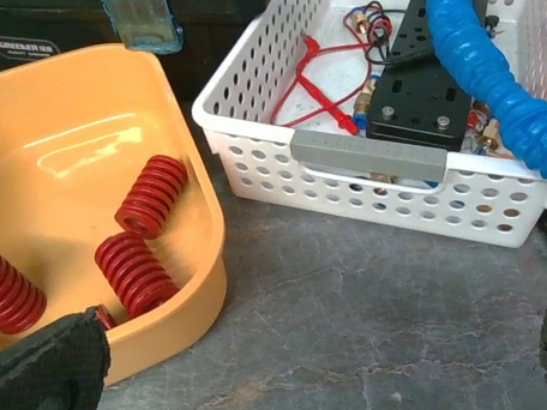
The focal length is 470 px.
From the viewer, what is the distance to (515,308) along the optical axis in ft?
0.838

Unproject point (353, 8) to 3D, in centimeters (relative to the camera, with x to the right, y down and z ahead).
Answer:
(8.0, -19.7, 45.1)

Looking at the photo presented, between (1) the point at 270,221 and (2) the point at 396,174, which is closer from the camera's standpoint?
(2) the point at 396,174

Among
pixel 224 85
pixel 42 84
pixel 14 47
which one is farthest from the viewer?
pixel 14 47

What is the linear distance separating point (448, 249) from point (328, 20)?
27.6cm

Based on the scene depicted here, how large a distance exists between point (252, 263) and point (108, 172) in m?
0.139

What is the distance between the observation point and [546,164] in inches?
7.54

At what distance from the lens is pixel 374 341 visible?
0.838 ft

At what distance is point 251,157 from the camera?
0.922ft

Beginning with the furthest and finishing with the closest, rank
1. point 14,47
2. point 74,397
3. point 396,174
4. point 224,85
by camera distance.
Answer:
point 14,47 → point 224,85 → point 396,174 → point 74,397

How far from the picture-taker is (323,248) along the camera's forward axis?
0.970 ft

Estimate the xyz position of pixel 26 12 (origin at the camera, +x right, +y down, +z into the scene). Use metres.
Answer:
(-0.179, -0.140, 0.339)

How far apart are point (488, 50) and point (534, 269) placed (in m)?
0.131

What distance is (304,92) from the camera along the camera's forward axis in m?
0.389

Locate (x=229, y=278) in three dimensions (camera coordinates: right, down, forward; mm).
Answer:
(-26, 45, 291)

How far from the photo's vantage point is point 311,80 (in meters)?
0.396

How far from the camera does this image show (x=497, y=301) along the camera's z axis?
25.9cm

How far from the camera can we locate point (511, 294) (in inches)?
10.26

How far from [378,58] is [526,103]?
0.221 metres

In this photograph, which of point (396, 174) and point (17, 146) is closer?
point (396, 174)

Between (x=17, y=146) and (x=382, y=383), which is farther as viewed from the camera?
(x=17, y=146)

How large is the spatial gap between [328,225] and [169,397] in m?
0.135
